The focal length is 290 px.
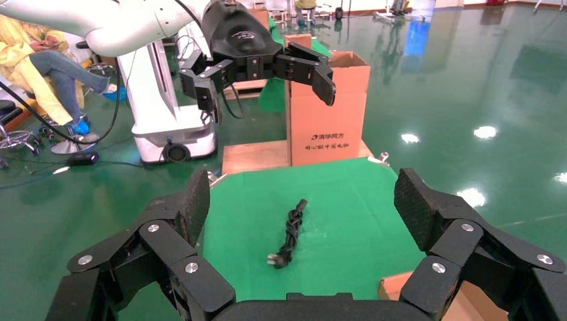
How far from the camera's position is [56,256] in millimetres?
1469

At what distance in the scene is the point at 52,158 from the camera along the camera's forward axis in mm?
2254

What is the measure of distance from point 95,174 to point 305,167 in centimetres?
177.4

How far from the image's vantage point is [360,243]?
0.712 m

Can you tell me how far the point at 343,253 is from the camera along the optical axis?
0.691 metres

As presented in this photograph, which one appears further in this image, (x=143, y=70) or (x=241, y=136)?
(x=241, y=136)

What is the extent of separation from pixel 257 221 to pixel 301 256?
0.160 metres

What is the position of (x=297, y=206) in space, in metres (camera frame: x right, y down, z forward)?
(0.034, 0.119, 0.804)

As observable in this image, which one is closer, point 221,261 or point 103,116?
point 221,261

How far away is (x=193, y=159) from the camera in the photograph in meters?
2.172

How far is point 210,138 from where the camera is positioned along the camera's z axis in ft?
6.979

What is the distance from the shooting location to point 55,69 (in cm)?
208.0

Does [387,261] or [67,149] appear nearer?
[387,261]

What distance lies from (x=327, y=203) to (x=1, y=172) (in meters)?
2.535

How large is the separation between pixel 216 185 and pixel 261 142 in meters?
1.354

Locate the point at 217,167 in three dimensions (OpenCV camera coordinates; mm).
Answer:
(-479, 27, 2063)

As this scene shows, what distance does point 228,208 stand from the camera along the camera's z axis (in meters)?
0.829
